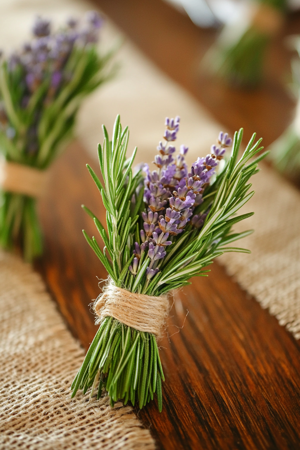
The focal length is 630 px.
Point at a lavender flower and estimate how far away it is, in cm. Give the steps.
Pixel: (173, 194)
Edge pixels: (146, 277), (179, 117)
Apparent size = sqrt((179 - 146)**2 + (277 - 117)**2) = 163 px
True size ~ 8.8 cm
Distance from the camera = focal length * true size / apparent size = 630 * 8.8 / 163 = 34.0 cm
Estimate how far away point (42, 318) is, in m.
0.411
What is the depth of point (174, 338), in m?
0.405
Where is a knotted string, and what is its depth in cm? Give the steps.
Pixel: (133, 308)
Edge pixels: (96, 299), (167, 316)
Apparent size = sqrt((167 - 96)**2 + (316 - 299)**2) = 73 px
True size ~ 3.9 cm
Distance from the camera = focal length * true size / apparent size = 630 * 3.9 / 73 = 33.7 cm
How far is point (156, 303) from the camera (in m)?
0.338
